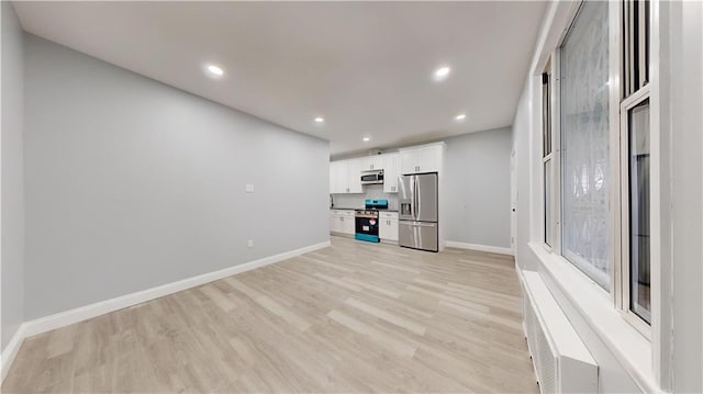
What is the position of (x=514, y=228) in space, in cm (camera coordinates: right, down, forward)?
(290, 57, 374)

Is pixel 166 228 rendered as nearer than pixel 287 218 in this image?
Yes

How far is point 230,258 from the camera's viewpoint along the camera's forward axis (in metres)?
3.16

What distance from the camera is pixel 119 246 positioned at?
2.22 meters

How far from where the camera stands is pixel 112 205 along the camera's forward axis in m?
2.20

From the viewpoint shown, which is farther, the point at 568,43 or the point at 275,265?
the point at 275,265

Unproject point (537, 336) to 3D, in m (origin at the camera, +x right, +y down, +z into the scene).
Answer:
(1.05, 0.79, 1.19)

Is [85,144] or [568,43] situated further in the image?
[85,144]

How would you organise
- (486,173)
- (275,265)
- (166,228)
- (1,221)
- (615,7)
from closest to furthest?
(615,7) → (1,221) → (166,228) → (275,265) → (486,173)

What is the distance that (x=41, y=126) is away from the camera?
1.86 metres

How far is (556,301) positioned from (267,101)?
11.7 feet

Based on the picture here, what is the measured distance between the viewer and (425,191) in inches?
180

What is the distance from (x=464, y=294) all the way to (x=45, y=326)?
4038 millimetres

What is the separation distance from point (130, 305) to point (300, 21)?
3265 millimetres

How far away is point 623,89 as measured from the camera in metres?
0.79

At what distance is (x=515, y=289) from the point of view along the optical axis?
2.61 meters

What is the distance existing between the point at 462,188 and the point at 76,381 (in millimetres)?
5620

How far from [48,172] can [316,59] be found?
265 cm

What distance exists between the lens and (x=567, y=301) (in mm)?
1100

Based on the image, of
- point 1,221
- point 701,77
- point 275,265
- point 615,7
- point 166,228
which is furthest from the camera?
point 275,265

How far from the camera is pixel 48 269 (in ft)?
6.16

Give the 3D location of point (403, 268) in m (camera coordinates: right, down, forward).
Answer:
(0.84, 1.16, 3.41)

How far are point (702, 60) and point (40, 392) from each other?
308 centimetres
